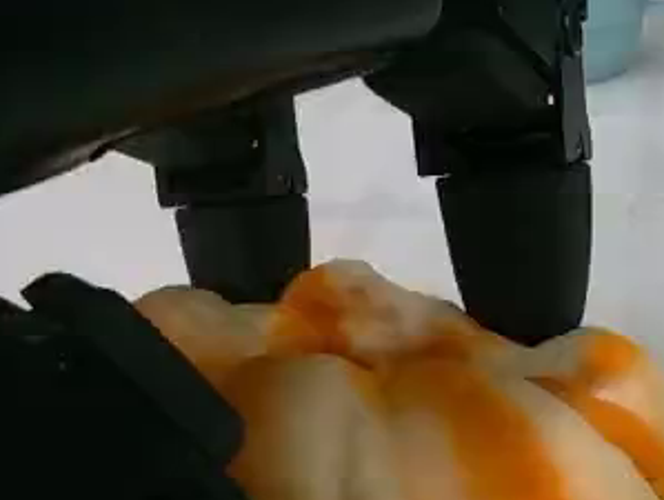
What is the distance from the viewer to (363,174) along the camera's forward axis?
1.036ft

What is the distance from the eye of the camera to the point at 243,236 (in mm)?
153

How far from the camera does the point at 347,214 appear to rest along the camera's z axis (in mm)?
289

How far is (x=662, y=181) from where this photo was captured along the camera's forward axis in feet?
0.874
